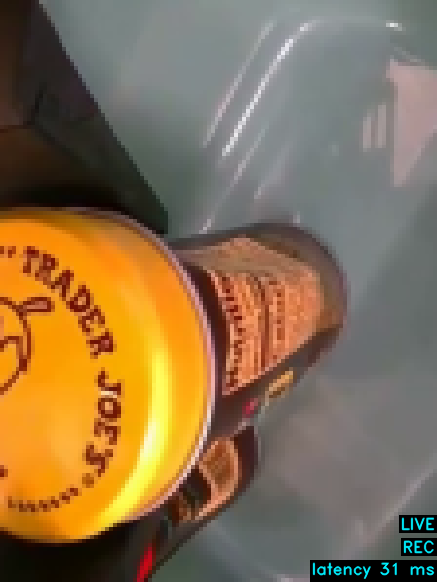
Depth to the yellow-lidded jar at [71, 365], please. approximately 7.5 cm
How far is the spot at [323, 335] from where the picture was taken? approximately 15.1 cm
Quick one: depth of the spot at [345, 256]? approximately 16.5 cm
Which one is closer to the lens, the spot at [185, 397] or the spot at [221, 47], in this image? the spot at [185, 397]
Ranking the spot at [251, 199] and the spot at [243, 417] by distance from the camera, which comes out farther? the spot at [251, 199]
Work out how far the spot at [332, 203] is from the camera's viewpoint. approximately 16.5 cm
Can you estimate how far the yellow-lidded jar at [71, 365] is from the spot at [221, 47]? approximately 11.6 cm
